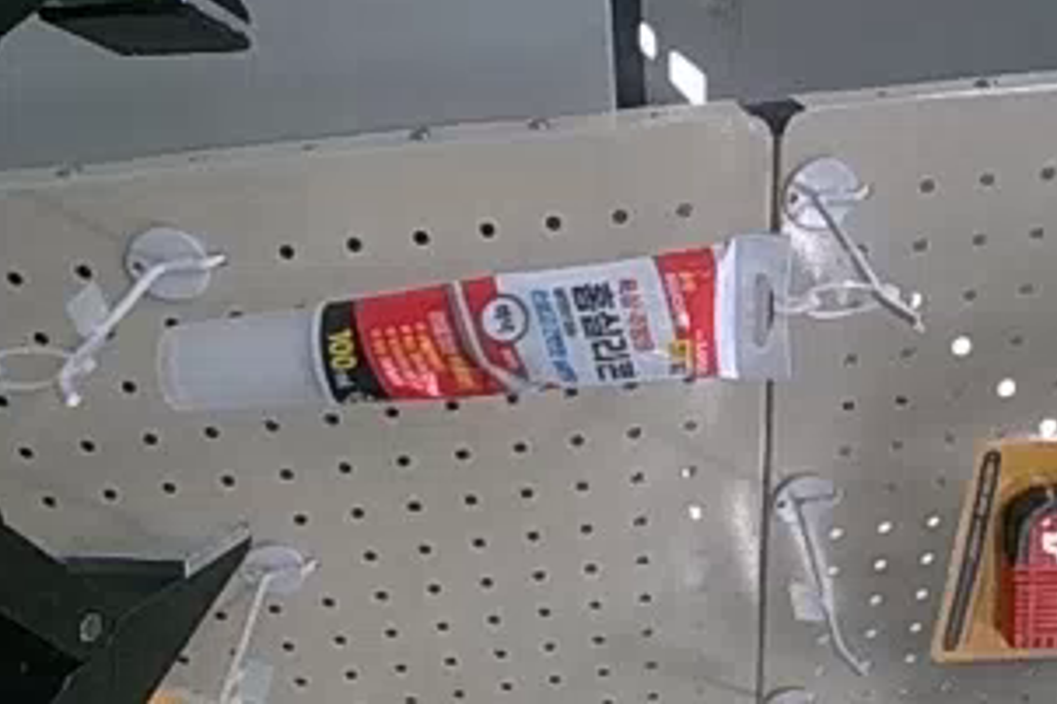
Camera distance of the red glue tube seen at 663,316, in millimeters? The camera is 243 millimeters from the red glue tube seen at 663,316.
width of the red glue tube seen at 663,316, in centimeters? That'd be about 3.7 centimeters.
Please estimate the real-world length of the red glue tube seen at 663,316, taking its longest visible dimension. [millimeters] Around 203 millimeters, longest side.
